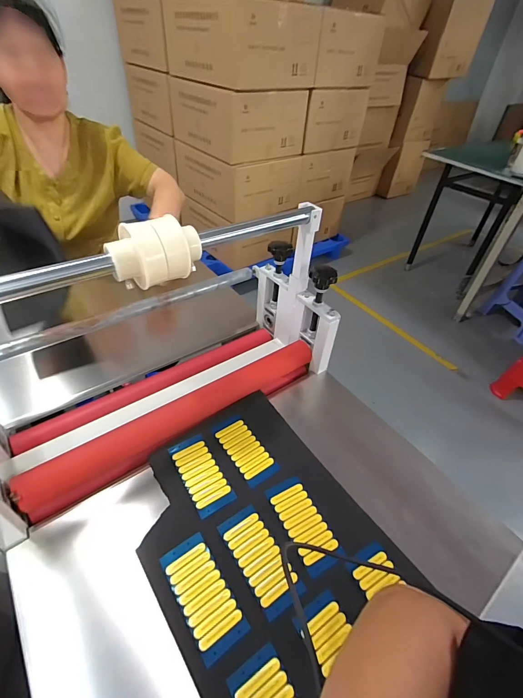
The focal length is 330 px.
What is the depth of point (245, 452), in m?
0.54
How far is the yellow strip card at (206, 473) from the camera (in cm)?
50.5
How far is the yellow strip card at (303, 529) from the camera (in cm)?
46.1
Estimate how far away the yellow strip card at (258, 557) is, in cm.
42.8
